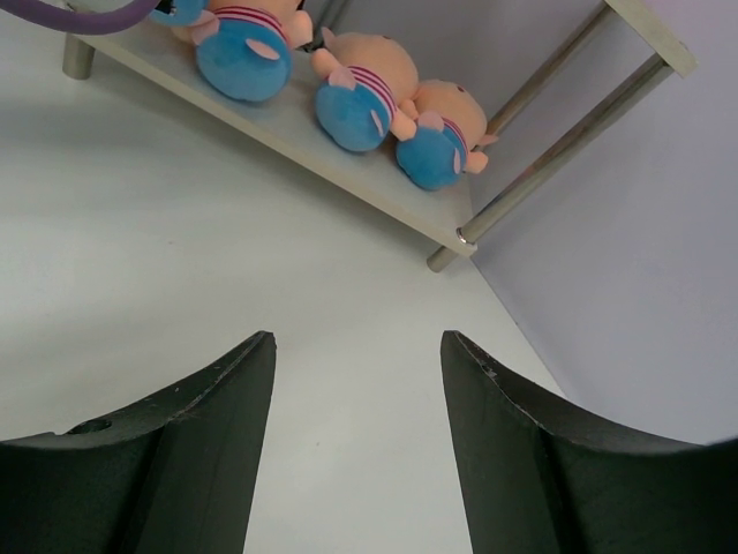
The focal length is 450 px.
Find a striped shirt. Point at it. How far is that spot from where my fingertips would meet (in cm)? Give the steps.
Where the fingertips would meet: pixel (357, 342), depth ≈ 14.9 cm
Striped shirt: pixel (364, 75), depth ≈ 50.0 cm
Ahead = object depth - fingertip depth = 50.0 - 14.9 = 35.1 cm
Right of the fingertips ≈ -0.1 cm
Down from the fingertips ≈ -24.8 cm
Distance = sqrt(ahead^2 + right^2 + down^2) = sqrt(35.1^2 + (-0.1)^2 + (-24.8)^2) = 43.0 cm
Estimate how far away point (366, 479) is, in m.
0.378
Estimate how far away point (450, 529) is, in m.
0.398
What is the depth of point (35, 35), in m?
0.447
